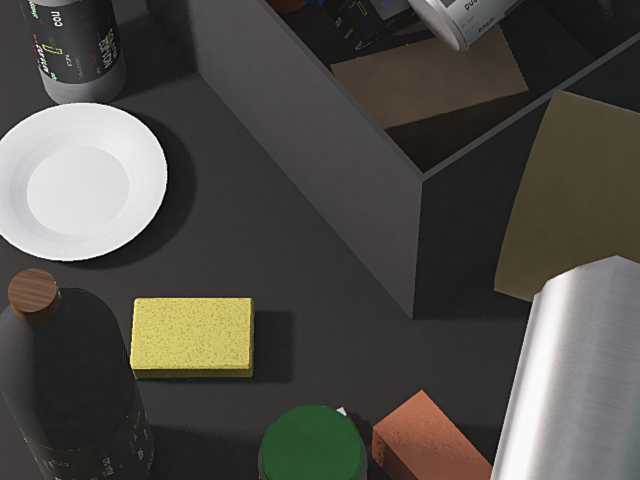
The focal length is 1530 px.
- Tell me which of the bottle at (x=72, y=384) and the plate at (x=78, y=181) is more distant from the lens.
- the plate
- Tell me which of pixel (x=321, y=49) and pixel (x=13, y=375) is more distant from the lens.
- pixel (x=321, y=49)
- Tell me which of pixel (x=625, y=158) and pixel (x=413, y=146) is more distant from the lens.
- pixel (x=413, y=146)
